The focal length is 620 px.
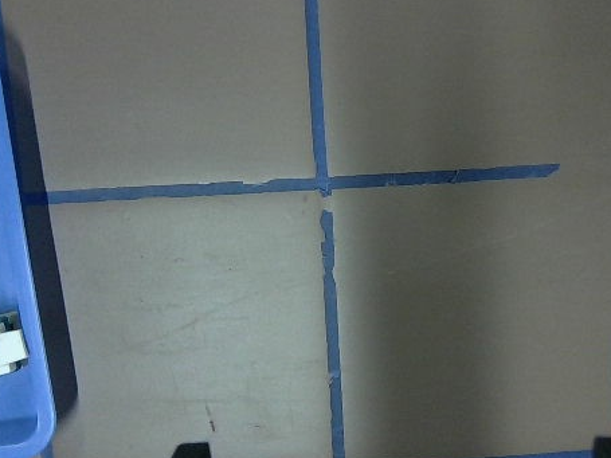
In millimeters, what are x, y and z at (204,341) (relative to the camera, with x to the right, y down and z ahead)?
(-81, 91, 510)

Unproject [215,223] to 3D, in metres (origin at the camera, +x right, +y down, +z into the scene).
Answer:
(-0.071, -0.004, 0.497)

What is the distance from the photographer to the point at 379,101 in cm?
47.6

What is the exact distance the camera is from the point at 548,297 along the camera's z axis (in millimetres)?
488

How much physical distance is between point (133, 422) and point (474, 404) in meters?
0.28

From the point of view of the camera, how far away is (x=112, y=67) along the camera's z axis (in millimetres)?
486

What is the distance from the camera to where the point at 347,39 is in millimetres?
471

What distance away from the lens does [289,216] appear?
0.49 meters

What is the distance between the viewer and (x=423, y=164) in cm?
48.0

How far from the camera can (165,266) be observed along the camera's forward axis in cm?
50.4

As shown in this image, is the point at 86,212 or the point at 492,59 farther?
the point at 86,212

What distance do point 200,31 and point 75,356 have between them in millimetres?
278

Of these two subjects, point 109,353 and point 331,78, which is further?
point 109,353

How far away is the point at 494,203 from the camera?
480 millimetres

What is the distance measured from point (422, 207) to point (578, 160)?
0.13 metres

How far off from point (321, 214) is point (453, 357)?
15.9 centimetres

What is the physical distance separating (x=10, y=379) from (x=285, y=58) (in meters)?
0.34

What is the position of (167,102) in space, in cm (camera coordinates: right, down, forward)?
(-10.6, -9.7, 48.7)

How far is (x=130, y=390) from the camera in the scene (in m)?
0.52

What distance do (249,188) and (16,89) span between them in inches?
7.57
